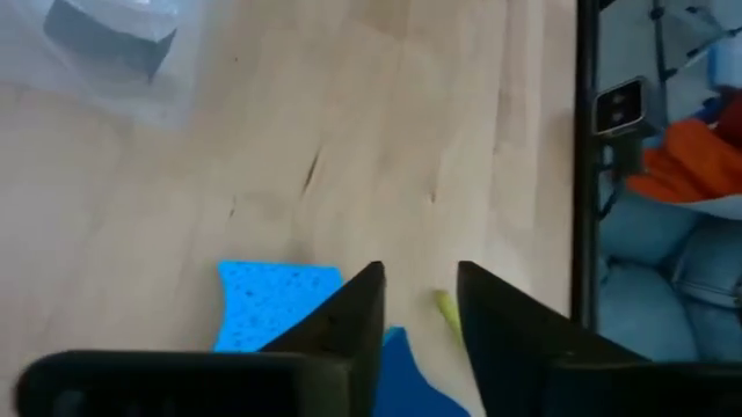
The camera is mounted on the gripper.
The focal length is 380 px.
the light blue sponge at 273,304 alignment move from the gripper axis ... 0.063 m left, then 0.056 m down
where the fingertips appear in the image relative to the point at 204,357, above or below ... above
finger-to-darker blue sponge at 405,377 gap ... 0.144 m
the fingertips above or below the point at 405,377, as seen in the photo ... above
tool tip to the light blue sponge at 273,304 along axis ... 0.070 m
